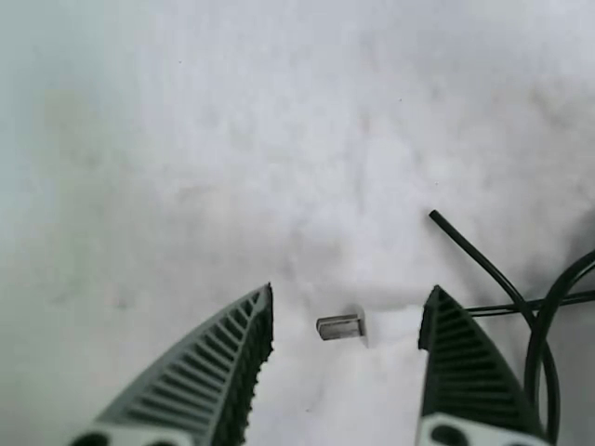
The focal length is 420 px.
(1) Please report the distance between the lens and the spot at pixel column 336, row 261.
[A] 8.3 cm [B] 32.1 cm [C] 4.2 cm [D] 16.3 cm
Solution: D
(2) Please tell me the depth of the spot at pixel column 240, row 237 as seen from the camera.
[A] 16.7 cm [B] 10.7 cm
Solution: A
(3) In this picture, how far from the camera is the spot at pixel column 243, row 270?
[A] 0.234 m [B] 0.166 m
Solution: B
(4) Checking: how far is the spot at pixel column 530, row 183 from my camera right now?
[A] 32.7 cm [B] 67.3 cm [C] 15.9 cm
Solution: C
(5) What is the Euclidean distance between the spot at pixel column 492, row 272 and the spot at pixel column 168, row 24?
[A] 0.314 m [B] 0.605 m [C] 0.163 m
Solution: C
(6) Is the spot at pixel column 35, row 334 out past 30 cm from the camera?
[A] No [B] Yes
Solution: A
